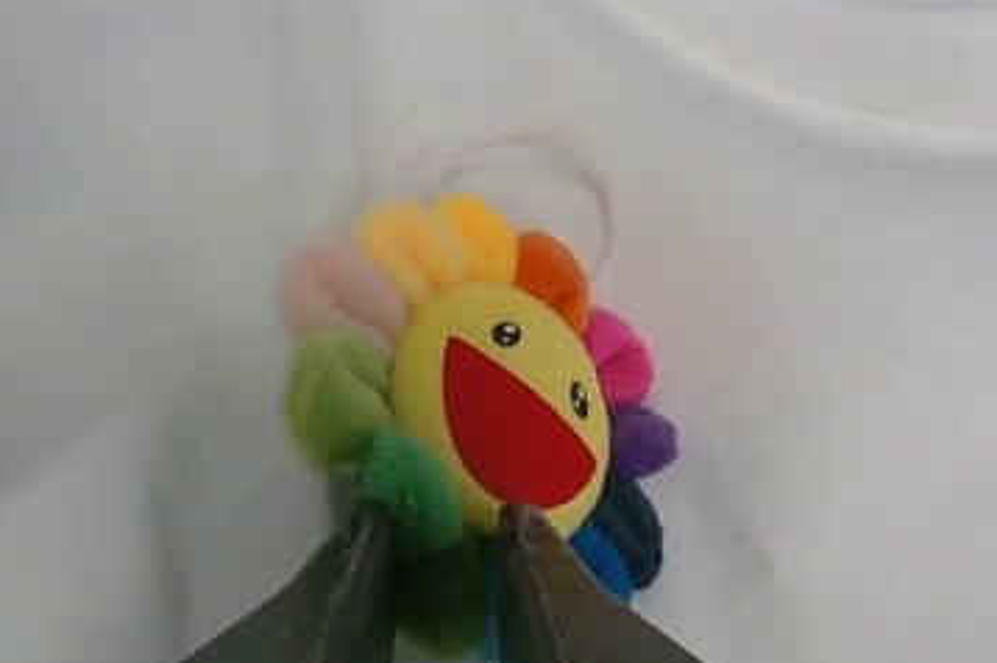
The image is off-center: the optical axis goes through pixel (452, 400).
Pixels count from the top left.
(1) From the gripper's fingertips, what is the position of the multicoloured pom-pom flower brooch, in cm? Axes: x forward, y left, z up.
Solution: (-0.3, -0.2, 2.0)
